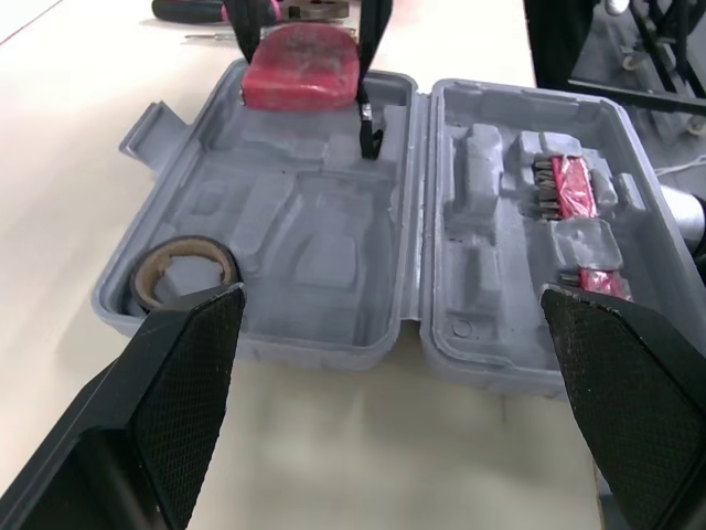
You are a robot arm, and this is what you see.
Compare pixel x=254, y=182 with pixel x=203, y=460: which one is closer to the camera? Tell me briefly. Between pixel x=254, y=182 and pixel x=203, y=460, the one closer to the camera is pixel x=203, y=460.
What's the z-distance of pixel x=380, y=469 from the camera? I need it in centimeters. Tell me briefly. Relative to the camera, pixel x=380, y=469 sits at a depth of 14.9 centimetres.
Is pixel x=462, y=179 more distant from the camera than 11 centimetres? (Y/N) Y
